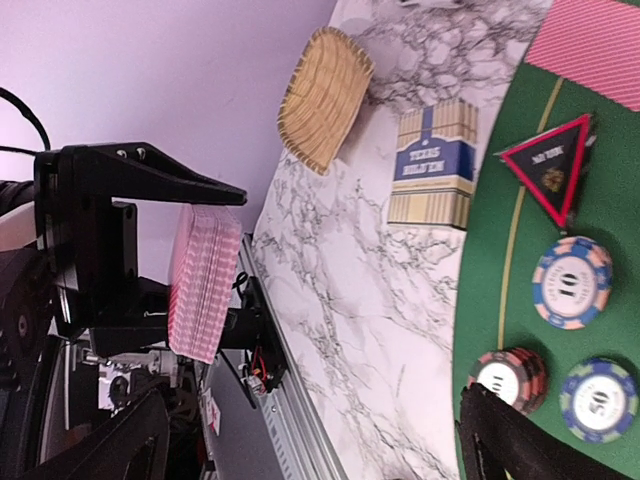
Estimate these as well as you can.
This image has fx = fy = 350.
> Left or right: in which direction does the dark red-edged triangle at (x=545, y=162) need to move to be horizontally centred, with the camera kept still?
left
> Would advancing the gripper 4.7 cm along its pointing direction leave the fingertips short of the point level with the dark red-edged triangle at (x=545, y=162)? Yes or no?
yes
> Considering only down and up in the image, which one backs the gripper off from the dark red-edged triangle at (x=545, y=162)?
down
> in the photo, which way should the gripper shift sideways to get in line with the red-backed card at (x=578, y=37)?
right
